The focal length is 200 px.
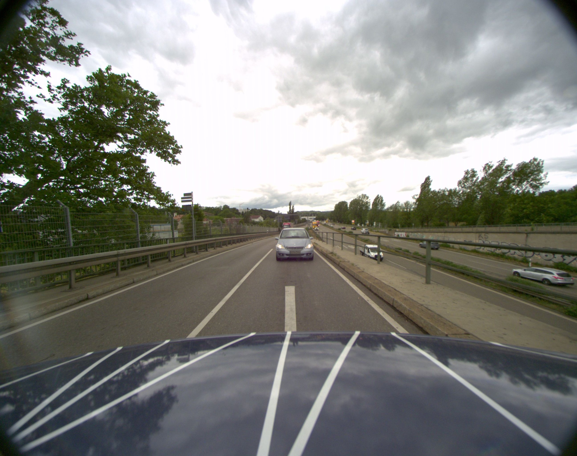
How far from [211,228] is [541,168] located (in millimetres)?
67085

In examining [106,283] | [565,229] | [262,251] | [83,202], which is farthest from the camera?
[565,229]

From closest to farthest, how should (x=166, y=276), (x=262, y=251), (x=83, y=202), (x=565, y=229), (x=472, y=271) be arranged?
(x=166, y=276)
(x=83, y=202)
(x=262, y=251)
(x=472, y=271)
(x=565, y=229)

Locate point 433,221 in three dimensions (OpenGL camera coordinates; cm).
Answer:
(5638, 345, -7911)

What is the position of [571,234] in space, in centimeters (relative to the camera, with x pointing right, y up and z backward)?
(3456, -53, -2488)

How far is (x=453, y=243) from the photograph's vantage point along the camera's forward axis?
43.5 m

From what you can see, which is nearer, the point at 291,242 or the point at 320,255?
the point at 291,242

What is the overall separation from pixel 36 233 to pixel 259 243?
1730 centimetres

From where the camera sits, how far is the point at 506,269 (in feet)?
86.3

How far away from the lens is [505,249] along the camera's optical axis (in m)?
32.7

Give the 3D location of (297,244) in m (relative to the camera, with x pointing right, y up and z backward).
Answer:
(0.38, -0.68, -9.66)

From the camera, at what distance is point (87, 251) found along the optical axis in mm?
5880

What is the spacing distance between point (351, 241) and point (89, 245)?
179 feet

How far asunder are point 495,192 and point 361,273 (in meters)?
64.6

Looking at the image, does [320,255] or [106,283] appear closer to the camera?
[106,283]

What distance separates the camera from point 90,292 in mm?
5249

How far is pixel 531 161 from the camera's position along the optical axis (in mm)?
46109

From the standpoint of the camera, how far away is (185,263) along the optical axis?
9146mm

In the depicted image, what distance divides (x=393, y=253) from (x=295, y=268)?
35.2 m

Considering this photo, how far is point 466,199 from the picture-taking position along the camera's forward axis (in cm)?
5424

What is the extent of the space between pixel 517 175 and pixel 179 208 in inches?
2667

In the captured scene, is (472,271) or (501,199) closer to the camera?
(472,271)

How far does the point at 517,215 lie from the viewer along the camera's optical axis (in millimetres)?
38285
